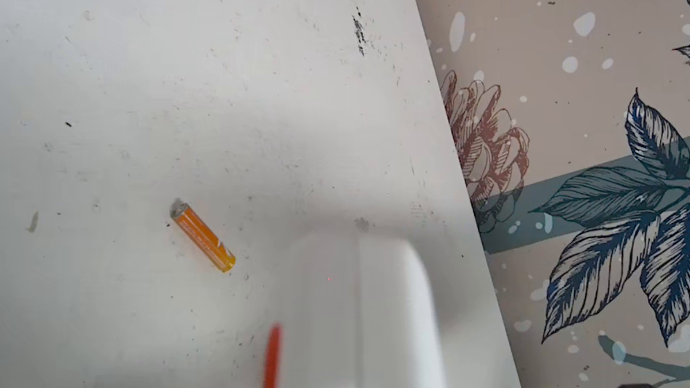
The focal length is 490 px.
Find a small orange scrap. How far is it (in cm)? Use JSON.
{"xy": [184, 214], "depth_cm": 26.0}
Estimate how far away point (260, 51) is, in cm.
38.3
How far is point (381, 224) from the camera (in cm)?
48.0
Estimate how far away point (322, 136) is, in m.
0.43
